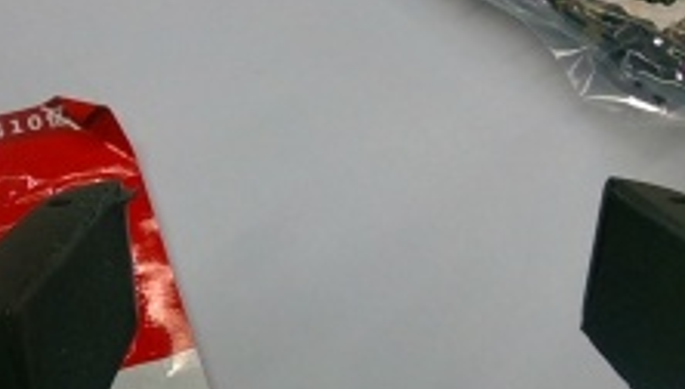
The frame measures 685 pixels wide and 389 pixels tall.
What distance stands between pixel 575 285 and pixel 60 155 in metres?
0.165

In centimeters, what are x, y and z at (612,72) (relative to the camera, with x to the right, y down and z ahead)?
(9.4, -4.2, 24.2)

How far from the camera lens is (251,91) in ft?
0.806

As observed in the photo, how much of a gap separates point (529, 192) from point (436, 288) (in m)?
0.051

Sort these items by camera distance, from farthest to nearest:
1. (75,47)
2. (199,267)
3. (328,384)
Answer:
(75,47), (199,267), (328,384)

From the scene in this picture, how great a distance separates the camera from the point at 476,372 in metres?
0.182

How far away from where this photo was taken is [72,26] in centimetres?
26.2

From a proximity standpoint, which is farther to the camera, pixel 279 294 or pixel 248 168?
pixel 248 168

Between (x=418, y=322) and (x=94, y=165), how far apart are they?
11.3cm

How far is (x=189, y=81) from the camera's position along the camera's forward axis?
0.247m

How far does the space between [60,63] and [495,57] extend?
16.4cm

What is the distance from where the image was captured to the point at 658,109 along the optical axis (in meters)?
0.232

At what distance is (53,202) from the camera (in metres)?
0.101

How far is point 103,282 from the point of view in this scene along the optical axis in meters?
0.096

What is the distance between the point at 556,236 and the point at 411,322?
0.191ft

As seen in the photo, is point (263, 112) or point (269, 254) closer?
point (269, 254)

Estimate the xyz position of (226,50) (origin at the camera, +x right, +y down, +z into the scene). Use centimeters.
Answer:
(-4.4, -5.4, 25.8)

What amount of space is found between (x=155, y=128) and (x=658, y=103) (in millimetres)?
172

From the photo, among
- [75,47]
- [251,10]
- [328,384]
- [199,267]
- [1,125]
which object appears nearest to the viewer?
[328,384]

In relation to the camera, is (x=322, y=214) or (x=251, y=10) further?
(x=251, y=10)

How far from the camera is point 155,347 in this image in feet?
0.579

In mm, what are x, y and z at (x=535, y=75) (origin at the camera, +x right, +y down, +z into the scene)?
(73, -45, 261)

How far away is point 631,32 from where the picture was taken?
0.248 metres
